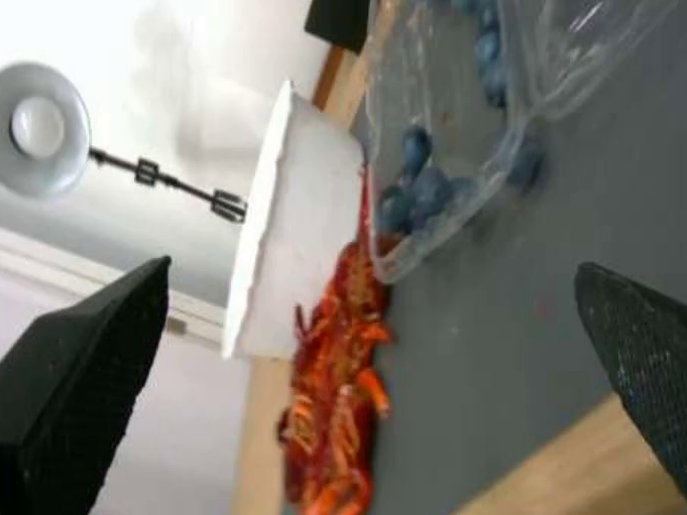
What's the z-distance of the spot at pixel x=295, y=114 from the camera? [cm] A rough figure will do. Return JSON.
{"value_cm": 46}
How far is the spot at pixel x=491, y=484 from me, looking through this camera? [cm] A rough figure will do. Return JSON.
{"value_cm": 21}
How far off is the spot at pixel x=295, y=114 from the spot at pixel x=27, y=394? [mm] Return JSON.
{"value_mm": 398}
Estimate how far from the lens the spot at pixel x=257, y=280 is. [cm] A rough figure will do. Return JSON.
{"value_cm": 43}
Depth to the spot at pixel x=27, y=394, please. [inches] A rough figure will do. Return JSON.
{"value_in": 3}
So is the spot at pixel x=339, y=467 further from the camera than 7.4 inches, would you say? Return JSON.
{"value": true}
